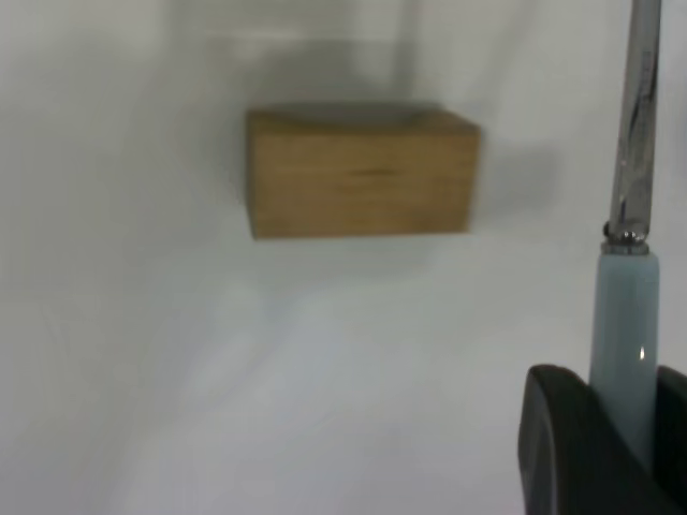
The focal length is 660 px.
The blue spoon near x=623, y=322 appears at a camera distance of 10.1 cm.
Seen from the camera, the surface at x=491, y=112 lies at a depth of 21.0 cm.
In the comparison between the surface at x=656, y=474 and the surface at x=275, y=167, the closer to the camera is the surface at x=656, y=474.
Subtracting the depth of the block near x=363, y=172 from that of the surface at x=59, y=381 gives 4.2 cm.
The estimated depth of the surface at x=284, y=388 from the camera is 23.8 cm.
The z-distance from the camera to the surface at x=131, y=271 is 20.8 cm.
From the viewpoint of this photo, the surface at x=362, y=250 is 22.1 cm away.
